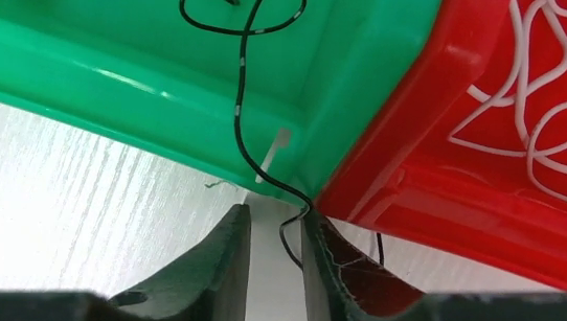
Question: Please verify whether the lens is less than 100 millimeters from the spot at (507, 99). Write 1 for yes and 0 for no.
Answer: 0

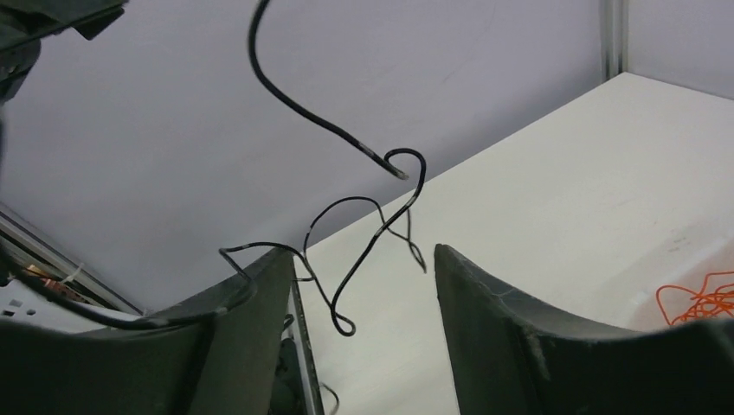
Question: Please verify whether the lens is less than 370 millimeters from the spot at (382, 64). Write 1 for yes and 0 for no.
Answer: 0

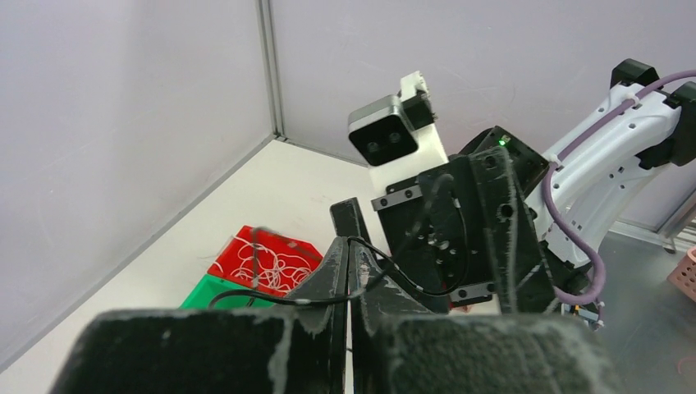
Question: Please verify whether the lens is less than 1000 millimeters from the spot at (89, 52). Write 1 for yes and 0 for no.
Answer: 1

